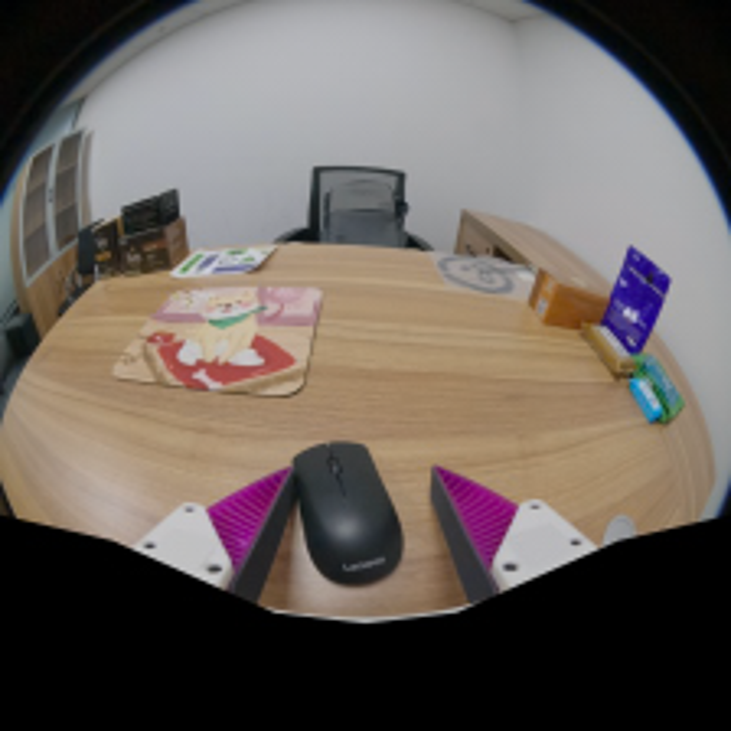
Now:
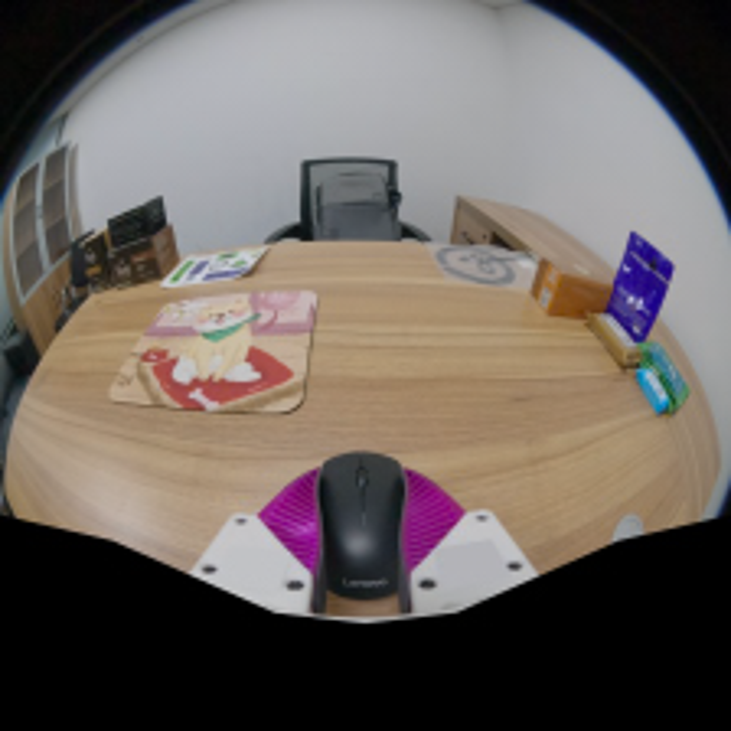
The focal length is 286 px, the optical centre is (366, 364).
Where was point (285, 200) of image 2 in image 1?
[293, 206]
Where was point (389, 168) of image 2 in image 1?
[398, 178]
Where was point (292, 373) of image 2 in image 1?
[294, 360]
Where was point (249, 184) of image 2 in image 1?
[260, 186]
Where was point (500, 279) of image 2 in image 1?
[499, 288]
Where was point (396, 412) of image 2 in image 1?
[392, 401]
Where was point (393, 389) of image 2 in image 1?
[390, 381]
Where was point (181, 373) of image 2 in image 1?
[186, 355]
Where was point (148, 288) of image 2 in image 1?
[157, 277]
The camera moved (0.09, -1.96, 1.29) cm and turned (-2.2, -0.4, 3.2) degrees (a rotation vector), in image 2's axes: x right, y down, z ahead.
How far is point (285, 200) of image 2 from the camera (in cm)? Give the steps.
Same point in image 1: (293, 206)
Lens distortion: too large to triangulate
Depth by eye ≈ 142.2 cm
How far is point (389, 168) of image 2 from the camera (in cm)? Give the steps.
Same point in image 1: (398, 178)
Lens distortion: too large to triangulate
Depth by eye ≈ 102.8 cm
